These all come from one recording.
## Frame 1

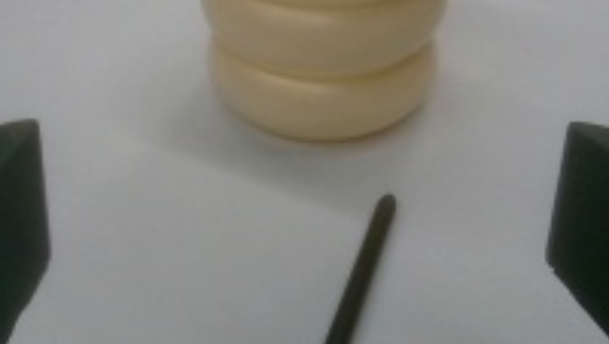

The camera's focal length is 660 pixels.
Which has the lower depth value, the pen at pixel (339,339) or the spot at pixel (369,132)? pen at pixel (339,339)
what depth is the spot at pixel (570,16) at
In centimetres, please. 36.4
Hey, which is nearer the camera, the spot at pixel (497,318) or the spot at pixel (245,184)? spot at pixel (497,318)
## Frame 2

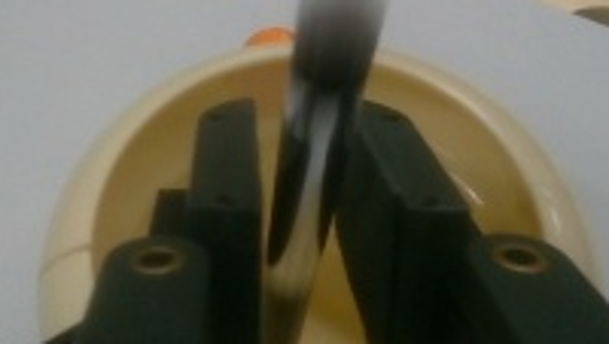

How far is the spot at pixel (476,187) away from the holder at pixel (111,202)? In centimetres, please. 6.8
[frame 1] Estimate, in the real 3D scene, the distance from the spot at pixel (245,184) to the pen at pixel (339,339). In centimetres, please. 7.8
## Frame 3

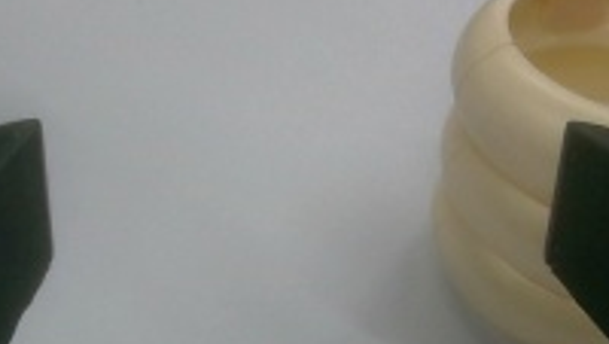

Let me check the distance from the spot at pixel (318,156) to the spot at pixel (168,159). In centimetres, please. 6.7
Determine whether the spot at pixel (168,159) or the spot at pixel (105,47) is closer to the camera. spot at pixel (168,159)
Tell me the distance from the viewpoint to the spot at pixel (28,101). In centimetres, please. 32.6
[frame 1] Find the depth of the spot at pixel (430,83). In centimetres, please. 28.7
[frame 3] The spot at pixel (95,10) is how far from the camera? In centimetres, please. 38.6
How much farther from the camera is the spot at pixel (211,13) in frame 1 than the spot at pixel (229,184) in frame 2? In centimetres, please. 18.5
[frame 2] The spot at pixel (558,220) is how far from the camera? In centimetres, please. 11.8
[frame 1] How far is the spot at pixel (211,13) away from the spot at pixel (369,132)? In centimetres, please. 8.1
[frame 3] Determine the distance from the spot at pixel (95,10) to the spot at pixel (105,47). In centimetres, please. 4.2
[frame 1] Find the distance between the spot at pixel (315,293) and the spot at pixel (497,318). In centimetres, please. 5.9
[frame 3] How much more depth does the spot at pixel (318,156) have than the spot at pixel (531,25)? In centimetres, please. 7.4
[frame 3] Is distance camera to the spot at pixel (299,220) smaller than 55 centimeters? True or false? True
